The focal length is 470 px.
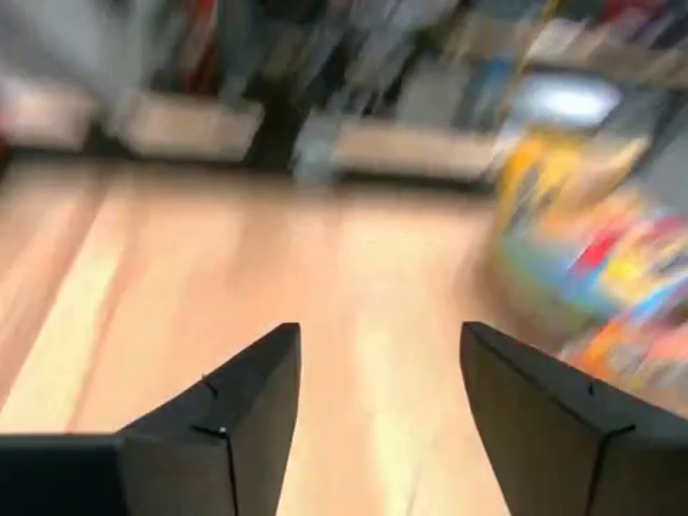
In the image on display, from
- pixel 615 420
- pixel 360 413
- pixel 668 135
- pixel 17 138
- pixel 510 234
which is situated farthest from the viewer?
pixel 668 135

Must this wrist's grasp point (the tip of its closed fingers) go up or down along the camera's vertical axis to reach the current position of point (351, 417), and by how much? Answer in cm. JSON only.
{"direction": "down", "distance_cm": 9.3}

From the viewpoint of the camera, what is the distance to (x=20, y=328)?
13.04 inches

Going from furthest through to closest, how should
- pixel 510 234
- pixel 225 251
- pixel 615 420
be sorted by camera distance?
pixel 225 251, pixel 510 234, pixel 615 420

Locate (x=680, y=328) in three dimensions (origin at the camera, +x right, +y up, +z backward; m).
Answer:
(0.223, -0.047, -0.308)

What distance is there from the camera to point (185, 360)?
336 mm

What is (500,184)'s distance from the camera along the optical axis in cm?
45.1

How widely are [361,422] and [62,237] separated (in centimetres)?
32.0

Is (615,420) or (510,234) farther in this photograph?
(510,234)

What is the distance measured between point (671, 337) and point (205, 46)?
37.0 cm

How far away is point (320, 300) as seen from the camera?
413 mm

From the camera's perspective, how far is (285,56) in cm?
32.8

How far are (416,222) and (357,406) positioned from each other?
270 mm

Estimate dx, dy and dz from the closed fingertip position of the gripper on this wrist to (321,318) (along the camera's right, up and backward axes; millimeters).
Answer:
(-28, -33, -286)

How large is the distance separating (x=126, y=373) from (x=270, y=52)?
0.248m

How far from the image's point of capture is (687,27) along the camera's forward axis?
2.310 metres

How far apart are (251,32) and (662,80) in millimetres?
2438

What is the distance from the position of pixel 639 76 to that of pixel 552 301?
2.288 meters

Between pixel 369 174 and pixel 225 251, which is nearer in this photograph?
pixel 225 251

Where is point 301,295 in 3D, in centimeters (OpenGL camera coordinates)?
(-3.8, -3.4, -41.3)

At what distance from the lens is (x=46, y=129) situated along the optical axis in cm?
55.2

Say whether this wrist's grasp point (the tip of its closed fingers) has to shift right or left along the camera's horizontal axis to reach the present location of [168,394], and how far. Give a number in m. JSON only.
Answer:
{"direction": "left", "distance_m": 0.128}

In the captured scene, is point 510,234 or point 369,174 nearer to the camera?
point 510,234

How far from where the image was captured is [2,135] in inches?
16.77

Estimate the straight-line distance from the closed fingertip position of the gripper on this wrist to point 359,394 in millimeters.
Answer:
244

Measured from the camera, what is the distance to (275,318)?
38.6 centimetres

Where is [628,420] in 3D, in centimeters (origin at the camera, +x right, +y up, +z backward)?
(3.8, -2.1, -6.1)
